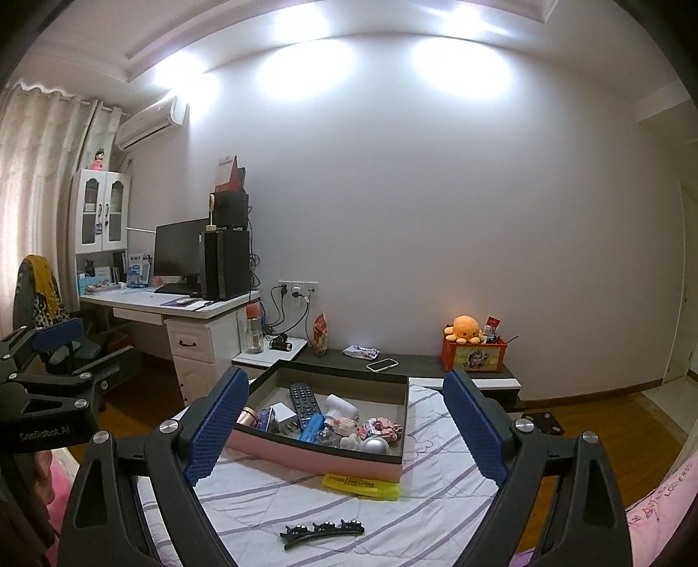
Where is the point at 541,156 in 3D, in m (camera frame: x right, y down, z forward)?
(1.189, -0.859, 1.121)

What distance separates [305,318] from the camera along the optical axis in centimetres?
155.2

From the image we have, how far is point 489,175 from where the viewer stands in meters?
1.22

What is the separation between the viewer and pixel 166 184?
159.4 centimetres

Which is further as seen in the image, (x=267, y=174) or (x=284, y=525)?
(x=267, y=174)

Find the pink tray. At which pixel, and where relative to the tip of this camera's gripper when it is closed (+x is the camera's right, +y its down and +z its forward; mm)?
(314, 455), offset (-38, 166, 175)

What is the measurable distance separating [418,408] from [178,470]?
0.49 metres

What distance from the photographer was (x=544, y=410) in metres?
1.32

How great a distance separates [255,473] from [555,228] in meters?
1.77

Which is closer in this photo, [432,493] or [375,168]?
[432,493]

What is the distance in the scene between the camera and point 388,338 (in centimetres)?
149.2

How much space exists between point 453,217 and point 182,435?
1477 millimetres

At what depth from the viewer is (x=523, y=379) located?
138.2cm

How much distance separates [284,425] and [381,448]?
0.17 metres

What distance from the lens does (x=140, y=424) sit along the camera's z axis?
1141 millimetres

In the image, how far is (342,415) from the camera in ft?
1.29

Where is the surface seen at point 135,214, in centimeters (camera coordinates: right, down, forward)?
(-177.7, -72.3, 170.6)

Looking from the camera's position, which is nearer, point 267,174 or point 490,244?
point 490,244
